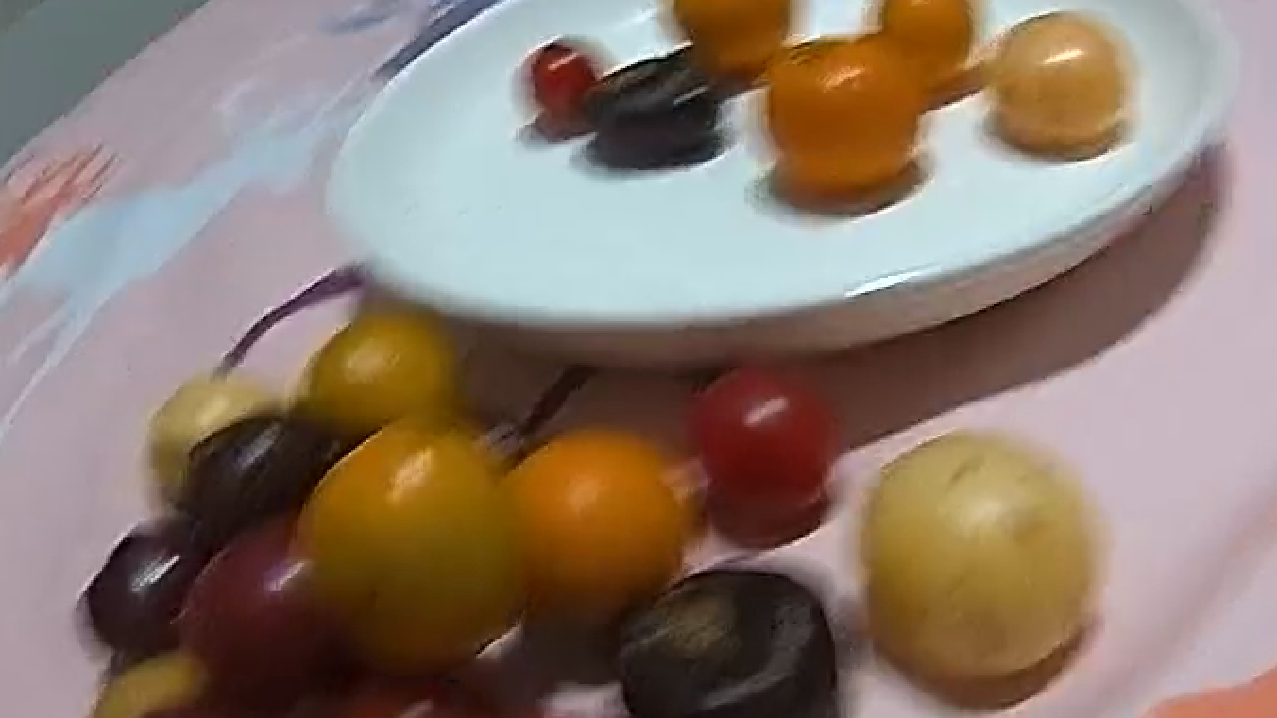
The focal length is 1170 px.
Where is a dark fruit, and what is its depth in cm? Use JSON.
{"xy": [726, 664], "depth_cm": 18.2}
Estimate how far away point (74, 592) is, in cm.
26.5
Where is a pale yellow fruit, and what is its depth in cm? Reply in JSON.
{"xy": [977, 535], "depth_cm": 17.9}
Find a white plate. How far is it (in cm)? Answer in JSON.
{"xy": [475, 220], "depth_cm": 33.2}
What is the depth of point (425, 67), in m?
0.367
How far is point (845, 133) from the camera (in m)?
0.279
